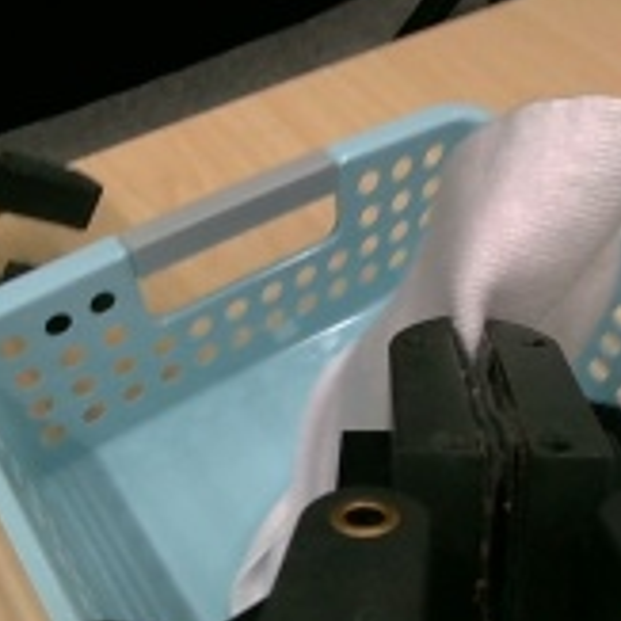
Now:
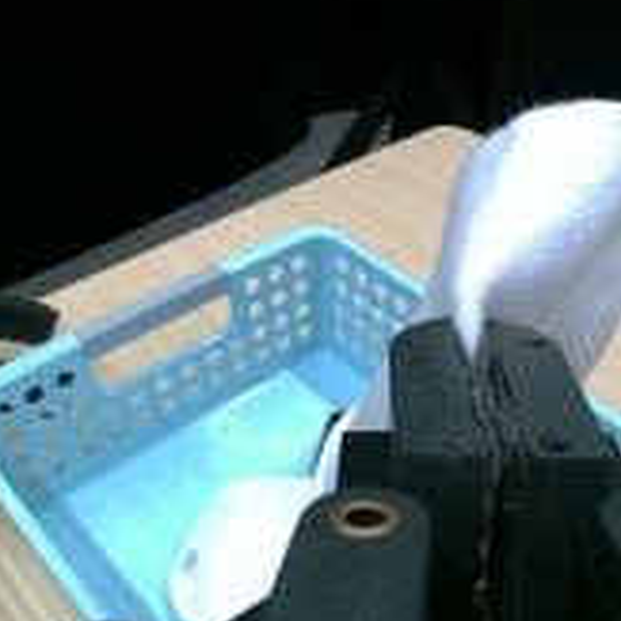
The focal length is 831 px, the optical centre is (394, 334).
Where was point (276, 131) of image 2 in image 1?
out of view
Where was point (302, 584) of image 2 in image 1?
on the gripper
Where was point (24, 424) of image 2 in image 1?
[42, 361]
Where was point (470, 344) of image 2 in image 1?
moved
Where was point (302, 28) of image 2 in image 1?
out of view
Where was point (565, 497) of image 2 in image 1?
on the gripper
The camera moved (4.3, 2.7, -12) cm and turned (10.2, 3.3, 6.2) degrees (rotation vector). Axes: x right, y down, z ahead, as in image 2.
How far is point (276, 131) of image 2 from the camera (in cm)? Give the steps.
In image 1: out of view, so can't triangulate
Depth ≈ 170.1 cm
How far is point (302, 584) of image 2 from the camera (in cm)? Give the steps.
In image 1: it moves with the camera, so can't triangulate
Depth ≈ 6.2 cm
